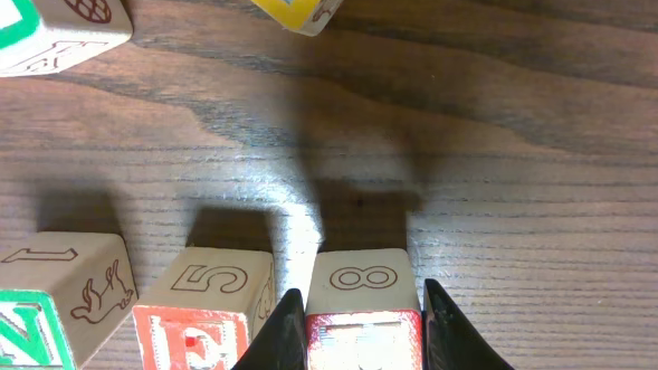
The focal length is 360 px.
Q1. How much left-right adjustment before the fingers are lined up with the cube at (68, 291)? Measure in mm. Answer in a sentence.
A1. The lateral move that lines the hand up with the cube at (68, 291) is 77 millimetres left.

Q2. Give the depth of the cube at (68, 291) relative to the camera. Measure in mm. Answer in a sentence.
A2. The cube at (68, 291) has a depth from the camera of 97 millimetres.

Q3. How far is the cube at (68, 291) displaced vertically from the end effector's aim, in the end effector frame? Measure in mm. Answer in a sentence.
A3. Seen from the wrist camera, the cube at (68, 291) sits off the gripper axis vertically, at 4 millimetres up.

